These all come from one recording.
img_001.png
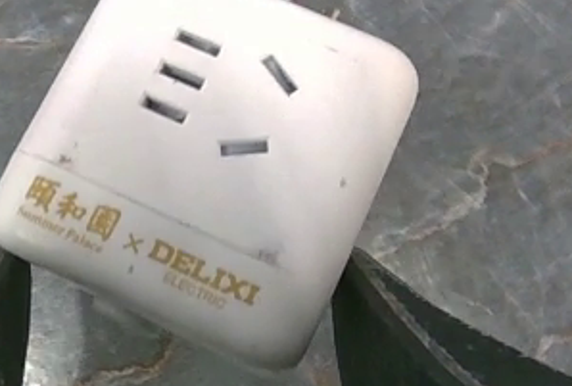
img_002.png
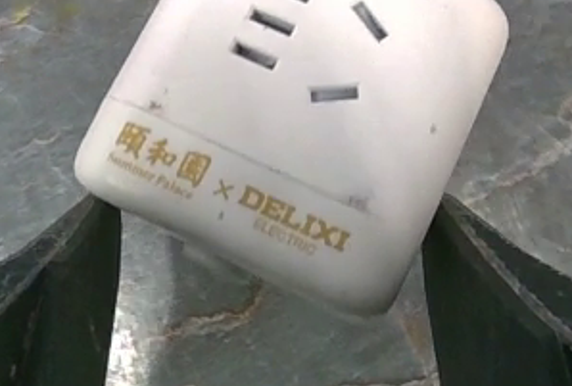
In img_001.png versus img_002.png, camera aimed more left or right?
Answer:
Right.
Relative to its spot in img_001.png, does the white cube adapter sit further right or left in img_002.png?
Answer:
Right.
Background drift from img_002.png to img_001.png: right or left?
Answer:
Left.
